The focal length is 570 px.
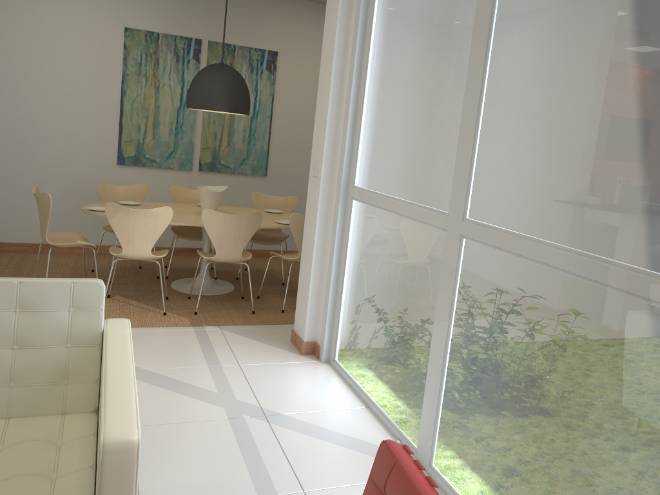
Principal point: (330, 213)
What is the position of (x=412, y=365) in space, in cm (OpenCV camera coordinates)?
(43, 80, 300)

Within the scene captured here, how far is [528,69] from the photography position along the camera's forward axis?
228cm

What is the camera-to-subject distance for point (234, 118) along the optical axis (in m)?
6.78

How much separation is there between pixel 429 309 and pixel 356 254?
95 cm

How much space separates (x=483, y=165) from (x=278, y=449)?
1.72m

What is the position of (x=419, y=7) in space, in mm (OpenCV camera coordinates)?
(489, -1131, 3127)

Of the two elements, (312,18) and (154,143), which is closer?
(154,143)

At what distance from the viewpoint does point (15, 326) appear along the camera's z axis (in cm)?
211

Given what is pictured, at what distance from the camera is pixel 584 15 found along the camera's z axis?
2.02m

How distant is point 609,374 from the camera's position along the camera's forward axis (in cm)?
184

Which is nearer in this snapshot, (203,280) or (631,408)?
(631,408)

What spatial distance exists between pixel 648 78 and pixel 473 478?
69.1 inches

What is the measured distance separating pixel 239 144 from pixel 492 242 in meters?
4.87

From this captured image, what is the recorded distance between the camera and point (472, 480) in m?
2.48

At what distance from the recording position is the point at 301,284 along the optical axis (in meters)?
4.26

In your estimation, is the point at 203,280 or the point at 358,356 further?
the point at 203,280

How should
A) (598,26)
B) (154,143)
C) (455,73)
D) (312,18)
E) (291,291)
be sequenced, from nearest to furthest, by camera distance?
1. (598,26)
2. (455,73)
3. (291,291)
4. (154,143)
5. (312,18)

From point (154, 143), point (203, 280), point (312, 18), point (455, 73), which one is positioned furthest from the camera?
point (312, 18)

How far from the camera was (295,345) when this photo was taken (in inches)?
168

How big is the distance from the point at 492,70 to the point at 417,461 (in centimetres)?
172

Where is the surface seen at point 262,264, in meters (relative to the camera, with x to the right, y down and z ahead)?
(-0.81, 0.61, 6.83)

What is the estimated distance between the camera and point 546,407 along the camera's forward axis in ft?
6.87

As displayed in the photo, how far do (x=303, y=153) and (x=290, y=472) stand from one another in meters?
4.91
